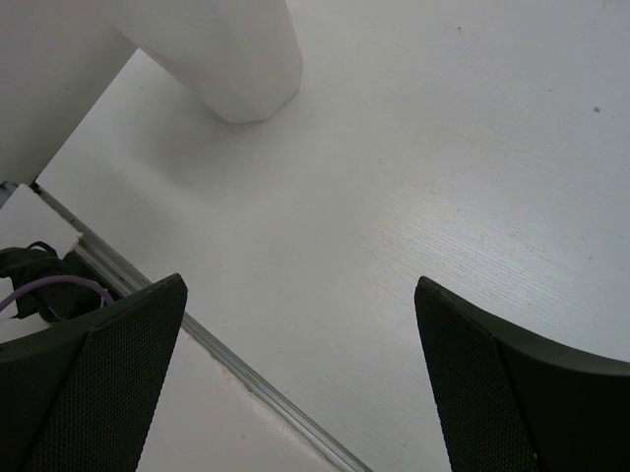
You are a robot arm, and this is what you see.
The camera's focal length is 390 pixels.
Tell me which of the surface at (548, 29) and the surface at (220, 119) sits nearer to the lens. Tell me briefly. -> the surface at (548, 29)
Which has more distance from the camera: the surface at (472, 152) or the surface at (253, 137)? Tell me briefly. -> It would be the surface at (253, 137).
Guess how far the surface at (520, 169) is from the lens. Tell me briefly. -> Estimated at 17.6 inches.
